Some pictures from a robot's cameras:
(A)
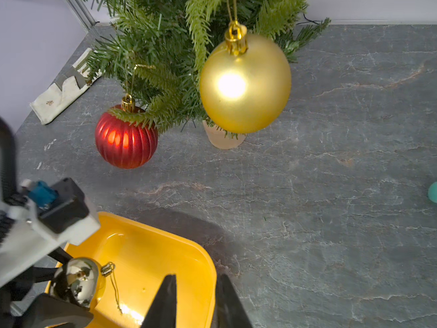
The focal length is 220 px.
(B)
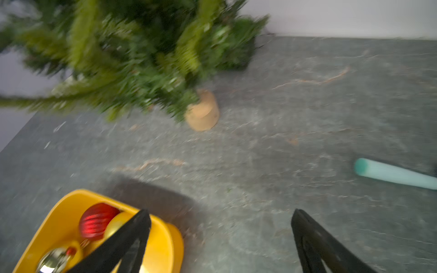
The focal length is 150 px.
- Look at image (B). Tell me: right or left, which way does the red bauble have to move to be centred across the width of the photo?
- right
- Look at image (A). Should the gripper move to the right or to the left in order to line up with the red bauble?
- left
